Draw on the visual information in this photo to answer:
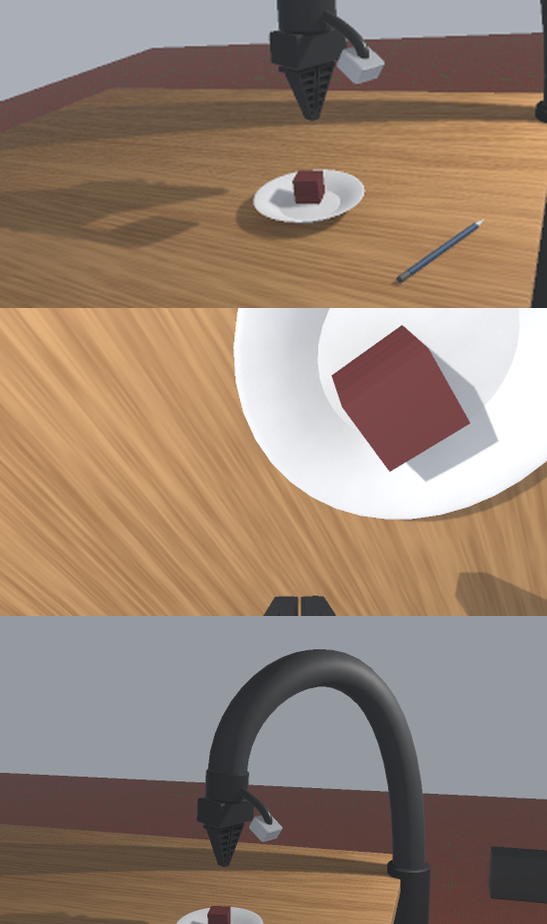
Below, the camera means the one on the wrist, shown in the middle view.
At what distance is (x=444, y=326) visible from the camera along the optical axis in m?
0.160

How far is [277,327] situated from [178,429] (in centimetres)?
6.6

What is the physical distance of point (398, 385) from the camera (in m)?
0.138

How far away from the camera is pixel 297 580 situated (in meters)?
0.236

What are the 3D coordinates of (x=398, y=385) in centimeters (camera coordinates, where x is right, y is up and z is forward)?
(4.2, 2.6, 13.8)

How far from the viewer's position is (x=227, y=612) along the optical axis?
0.818ft

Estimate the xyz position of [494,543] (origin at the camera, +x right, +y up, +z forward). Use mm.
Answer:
(122, -45, 222)

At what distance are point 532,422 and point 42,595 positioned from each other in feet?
0.877

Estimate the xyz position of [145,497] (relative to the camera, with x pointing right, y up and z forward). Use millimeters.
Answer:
(-62, -18, 207)

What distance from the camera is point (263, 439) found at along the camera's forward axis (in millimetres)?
169

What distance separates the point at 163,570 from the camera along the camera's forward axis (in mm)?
232

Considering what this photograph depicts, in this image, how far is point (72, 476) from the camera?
0.662 ft

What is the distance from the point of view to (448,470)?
0.184 meters

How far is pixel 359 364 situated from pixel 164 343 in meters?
0.077

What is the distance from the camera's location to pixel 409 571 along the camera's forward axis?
232mm

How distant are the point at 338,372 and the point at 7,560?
20.0cm
